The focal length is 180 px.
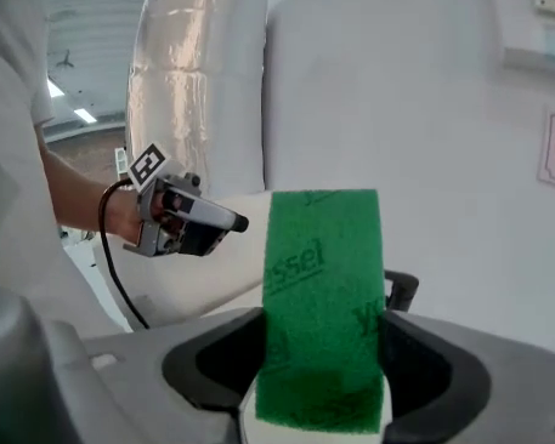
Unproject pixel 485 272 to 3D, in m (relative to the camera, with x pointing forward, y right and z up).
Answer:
(0.188, 0.356, -0.095)

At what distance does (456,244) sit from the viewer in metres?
0.230

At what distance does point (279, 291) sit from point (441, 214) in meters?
0.323

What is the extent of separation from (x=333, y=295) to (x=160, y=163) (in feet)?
0.865

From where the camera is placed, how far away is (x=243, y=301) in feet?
1.579

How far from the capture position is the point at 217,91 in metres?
0.447

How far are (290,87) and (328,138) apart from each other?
0.682 ft

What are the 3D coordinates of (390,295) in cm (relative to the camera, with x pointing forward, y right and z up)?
(27.2, 19.5, -13.5)

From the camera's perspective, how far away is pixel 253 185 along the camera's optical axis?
1.942 feet

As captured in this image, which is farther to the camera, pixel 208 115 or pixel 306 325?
pixel 208 115

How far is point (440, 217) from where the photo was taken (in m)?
0.247

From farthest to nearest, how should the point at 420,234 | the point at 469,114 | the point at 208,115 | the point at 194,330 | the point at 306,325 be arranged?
the point at 208,115
the point at 420,234
the point at 469,114
the point at 306,325
the point at 194,330

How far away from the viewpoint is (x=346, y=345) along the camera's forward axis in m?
0.092

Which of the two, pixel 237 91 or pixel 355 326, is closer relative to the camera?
pixel 355 326

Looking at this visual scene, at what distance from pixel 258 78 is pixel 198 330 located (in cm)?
63.7

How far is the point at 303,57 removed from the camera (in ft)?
1.308

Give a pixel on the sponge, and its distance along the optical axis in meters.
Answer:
(322,296), 0.103 meters

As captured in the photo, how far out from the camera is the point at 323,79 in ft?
1.218
